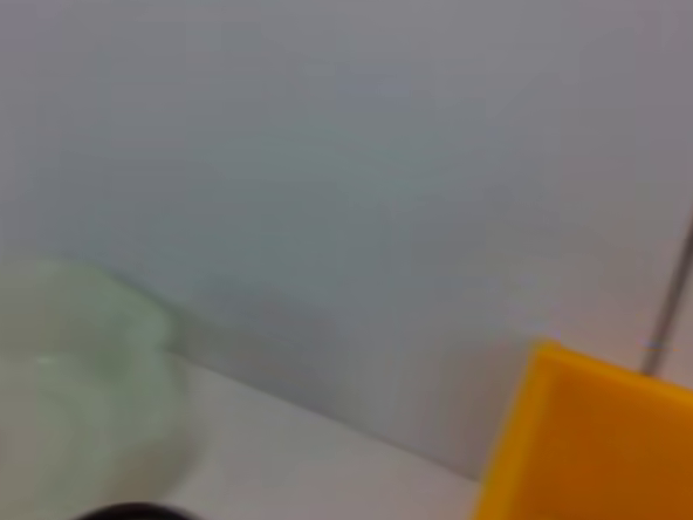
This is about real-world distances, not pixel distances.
Calculate the distance from the spot at pixel <404, 68> to the spot at pixel <186, 182>.
Answer: 135 mm
Calculate the distance from the spot at pixel <269, 356> to the spot at pixel <626, 495>.
Answer: 201 mm
Calculate the distance from the spot at pixel <281, 258> to the spot at pixel <621, 67>.
Answer: 183 mm
Tell me the distance from the camera to the spot at pixel <626, 495>.
Answer: 349 mm
Which of the spot at pixel <404, 68> and the spot at pixel <186, 182> is at the greater distance from the camera?
Answer: The spot at pixel <186, 182>
